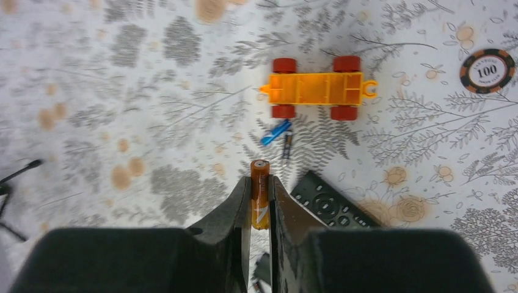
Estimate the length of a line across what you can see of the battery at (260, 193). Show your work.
Real size ≈ 4.2 cm
Endpoints: (260, 159), (260, 229)
Apparent size = 229 - 159 = 70 px
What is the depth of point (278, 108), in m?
0.283
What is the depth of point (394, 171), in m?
0.280
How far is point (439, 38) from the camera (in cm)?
24.9
